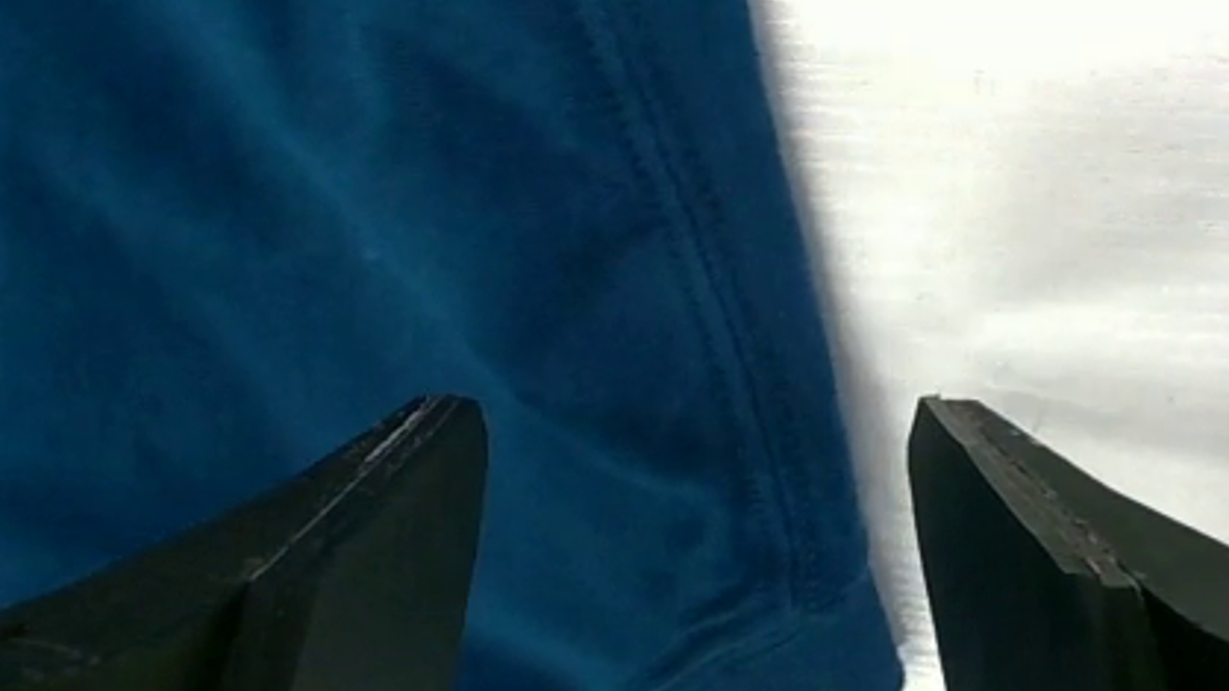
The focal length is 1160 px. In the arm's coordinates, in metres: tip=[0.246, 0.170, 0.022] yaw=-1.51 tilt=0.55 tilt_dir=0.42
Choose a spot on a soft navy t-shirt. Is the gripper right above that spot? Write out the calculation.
Soft navy t-shirt: at (263, 69)
Spot straight below the gripper: (713, 384)
Error right in the picture ≈ -0.053 m
Error up in the picture ≈ 0.044 m
Picture right, in the arm's axes = (cos(yaw), sin(yaw)) = (cos(-1.51), sin(-1.51)) = (0.061, -0.998)
Picture up, in the arm's axes = (-sin(yaw), cos(yaw)) = (0.998, 0.061)
Move = error right * picture right + error up * picture up = -0.053 * (0.061, -0.998) + 0.044 * (0.998, 0.061) = (0.041, 0.056) m
New position = tip + move = (0.246, 0.170) + (0.041, 0.056) = (0.287, 0.226) m
Distance to move = sqrt(0.041^2 + 0.056^2) = 0.069 m
Lined up (within 0.02 m)? 0.069 >= 0.02, so no
